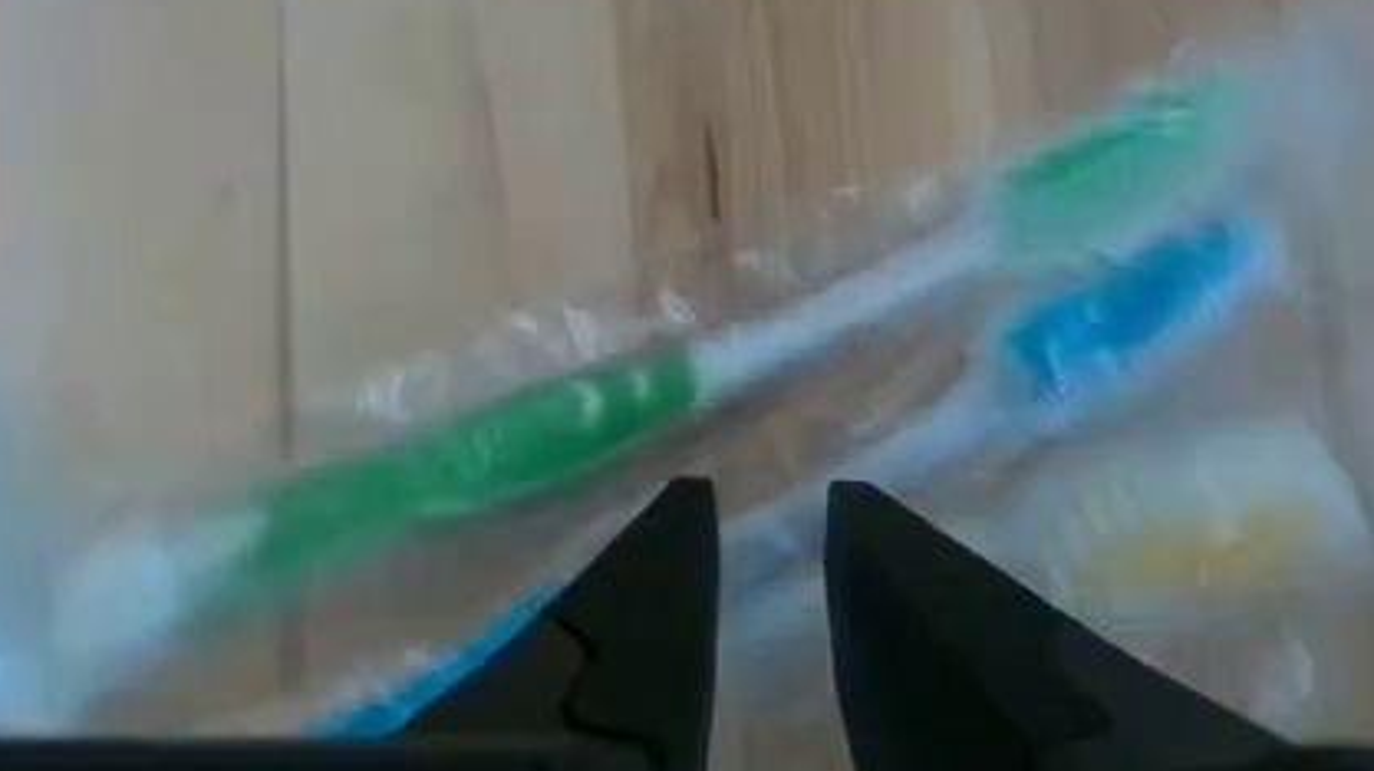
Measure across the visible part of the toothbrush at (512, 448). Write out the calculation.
Real size ~ 15.2 cm
Opposite edges: (74, 647), (1245, 117)
Apparent size = sqrt((1245 - 74)**2 + (647 - 117)**2) = 1285 px
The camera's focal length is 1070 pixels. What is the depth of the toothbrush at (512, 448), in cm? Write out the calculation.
Distance from the camera = focal length * real size / apparent size = 1070 * 15.2 / 1285 = 12.7 cm
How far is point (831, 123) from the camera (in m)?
0.126
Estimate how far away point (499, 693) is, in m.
0.064
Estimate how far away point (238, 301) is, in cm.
13.4
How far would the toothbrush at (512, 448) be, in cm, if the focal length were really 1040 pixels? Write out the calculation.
Distance from the camera = focal length * real size / apparent size = 1040 * 15.2 / 1285 = 12.3 cm
